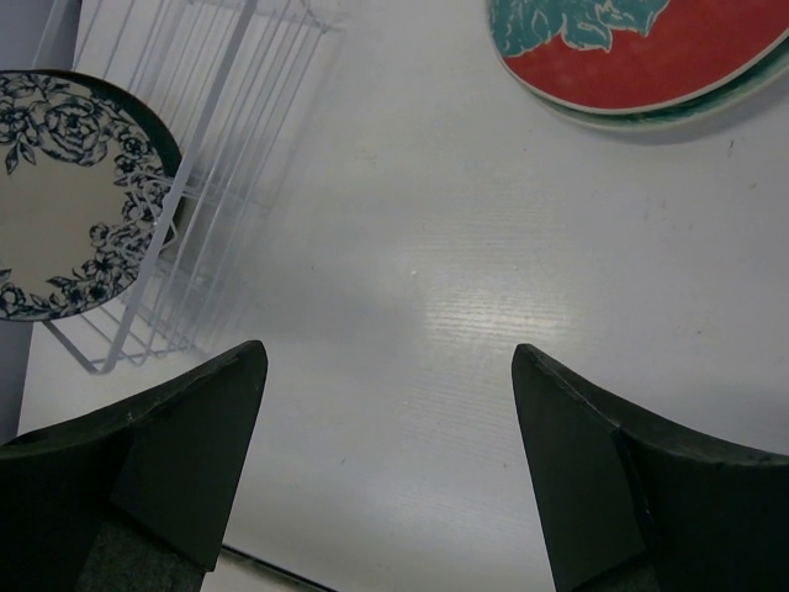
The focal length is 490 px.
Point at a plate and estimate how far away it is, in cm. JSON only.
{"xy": [80, 160], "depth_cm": 43.4}
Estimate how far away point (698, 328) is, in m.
0.31
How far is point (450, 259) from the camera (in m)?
0.40
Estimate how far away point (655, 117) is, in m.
0.31
